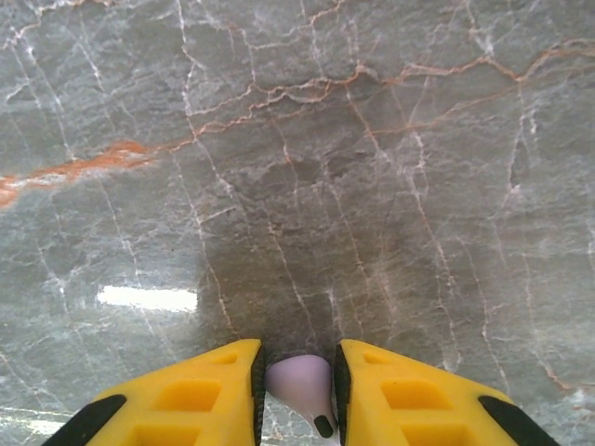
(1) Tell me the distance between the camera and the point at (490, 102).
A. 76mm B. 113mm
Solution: A
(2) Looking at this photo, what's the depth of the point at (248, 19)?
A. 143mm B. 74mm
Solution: B
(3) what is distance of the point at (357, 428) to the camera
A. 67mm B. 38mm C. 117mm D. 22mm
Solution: A
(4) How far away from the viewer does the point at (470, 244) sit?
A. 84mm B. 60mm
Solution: A
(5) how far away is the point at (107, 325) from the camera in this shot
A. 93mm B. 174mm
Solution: A
